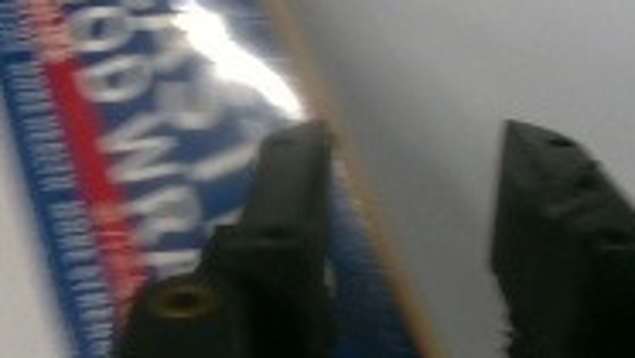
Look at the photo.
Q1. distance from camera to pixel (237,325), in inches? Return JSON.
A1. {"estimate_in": 2.7}

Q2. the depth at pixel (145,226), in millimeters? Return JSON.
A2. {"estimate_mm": 121}

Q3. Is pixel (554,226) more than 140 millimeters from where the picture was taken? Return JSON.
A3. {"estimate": false}

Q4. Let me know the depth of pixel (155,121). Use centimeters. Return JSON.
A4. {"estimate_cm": 13.8}

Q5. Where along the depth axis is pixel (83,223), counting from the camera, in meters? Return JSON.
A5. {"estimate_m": 0.124}

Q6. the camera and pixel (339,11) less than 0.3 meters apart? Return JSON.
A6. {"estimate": true}

